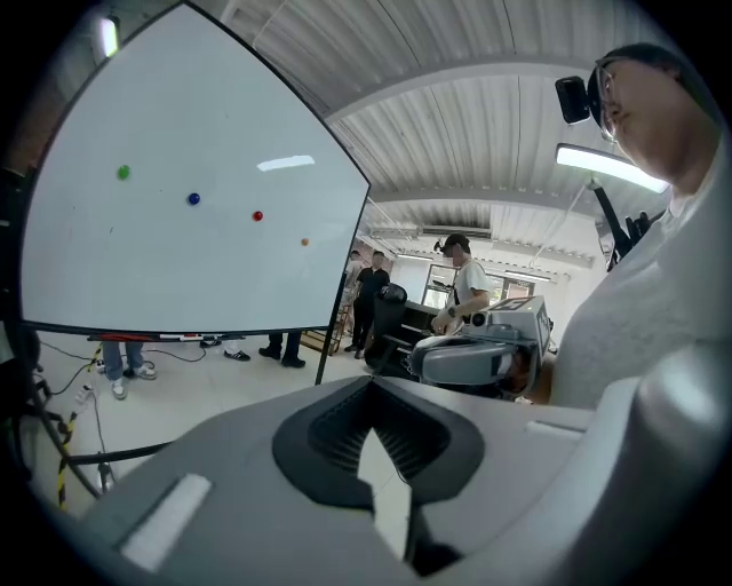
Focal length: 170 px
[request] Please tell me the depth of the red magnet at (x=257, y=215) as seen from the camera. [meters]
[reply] 0.473
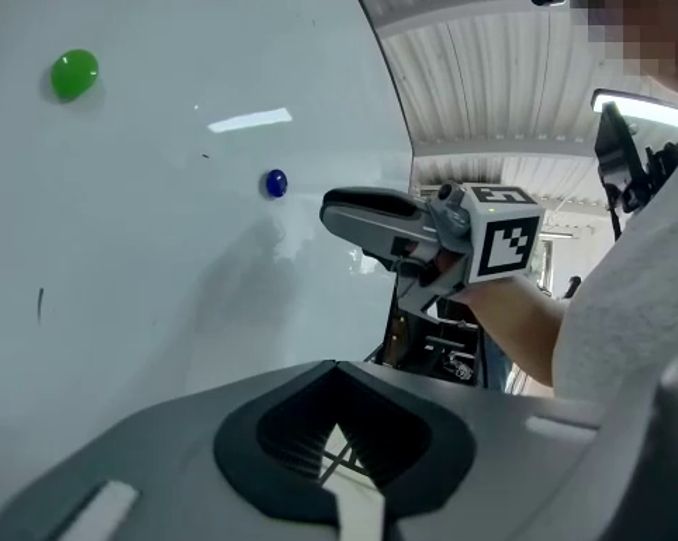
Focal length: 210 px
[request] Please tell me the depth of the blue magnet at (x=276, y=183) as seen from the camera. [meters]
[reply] 0.208
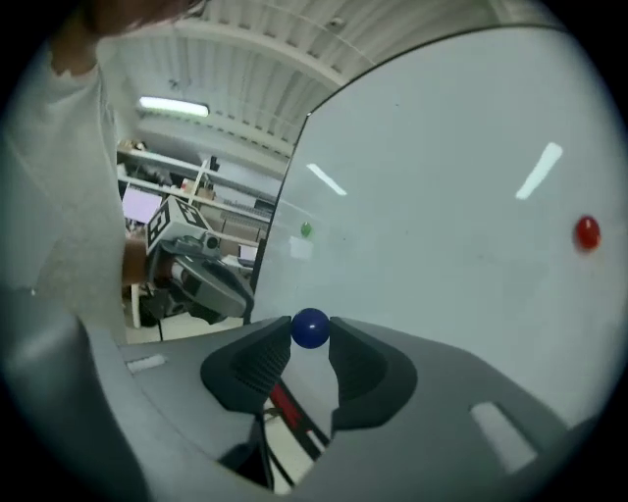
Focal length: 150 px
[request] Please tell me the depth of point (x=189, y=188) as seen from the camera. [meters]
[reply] 1.533
